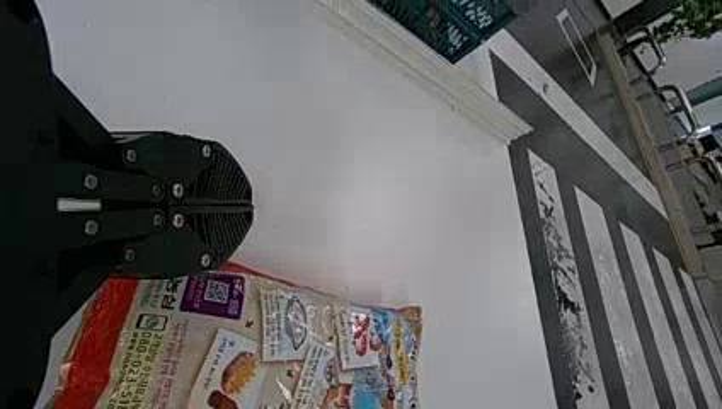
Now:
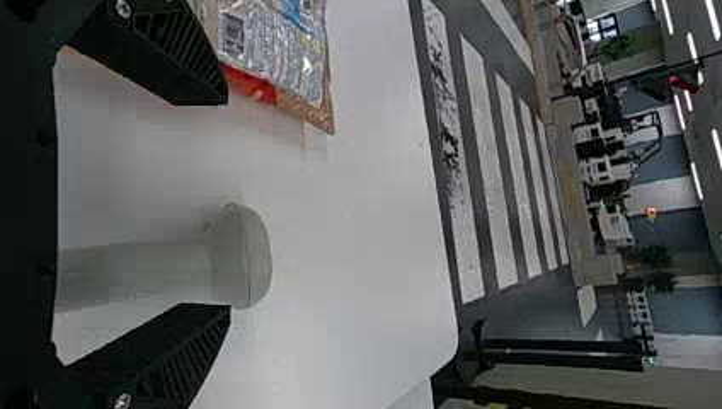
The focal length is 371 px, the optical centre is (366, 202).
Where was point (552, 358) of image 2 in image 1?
out of view
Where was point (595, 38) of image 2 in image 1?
out of view
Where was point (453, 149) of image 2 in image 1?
[575, 318]
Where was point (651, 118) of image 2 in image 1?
out of view
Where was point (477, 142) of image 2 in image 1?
[605, 308]
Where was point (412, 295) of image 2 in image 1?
out of view
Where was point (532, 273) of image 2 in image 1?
out of view
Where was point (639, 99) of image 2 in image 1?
out of view
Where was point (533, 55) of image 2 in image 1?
[663, 197]
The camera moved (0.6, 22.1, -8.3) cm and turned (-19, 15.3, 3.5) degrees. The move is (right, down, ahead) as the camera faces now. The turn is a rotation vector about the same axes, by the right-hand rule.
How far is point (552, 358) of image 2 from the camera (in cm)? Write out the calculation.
Match in image 1: out of view, so can't triangulate
Estimated depth ≈ 188.8 cm
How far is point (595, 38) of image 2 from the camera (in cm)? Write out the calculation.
Match in image 1: out of view, so can't triangulate
Estimated depth ≈ 1252.0 cm
